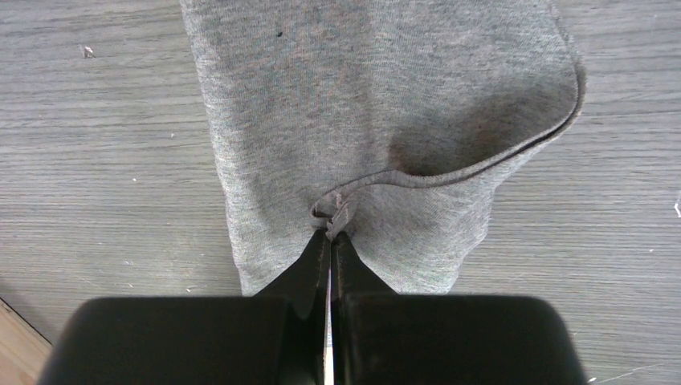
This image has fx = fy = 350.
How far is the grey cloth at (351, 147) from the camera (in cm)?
12.0
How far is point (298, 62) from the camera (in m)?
0.105
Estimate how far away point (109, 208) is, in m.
0.158
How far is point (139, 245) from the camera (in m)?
0.173
